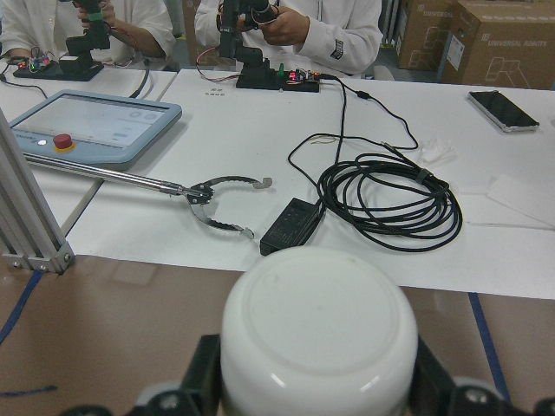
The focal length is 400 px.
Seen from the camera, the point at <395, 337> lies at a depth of 12 centimetres.
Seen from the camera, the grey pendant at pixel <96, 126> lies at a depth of 77 centimetres.
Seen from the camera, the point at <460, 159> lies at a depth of 76 centimetres.
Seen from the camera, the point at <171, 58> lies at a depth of 137 centimetres.
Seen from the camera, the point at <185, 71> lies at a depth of 103 centimetres.
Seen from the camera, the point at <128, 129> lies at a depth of 76 centimetres.
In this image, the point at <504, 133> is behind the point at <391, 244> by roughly 23 centimetres.
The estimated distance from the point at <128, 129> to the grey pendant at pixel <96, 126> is 7 centimetres.
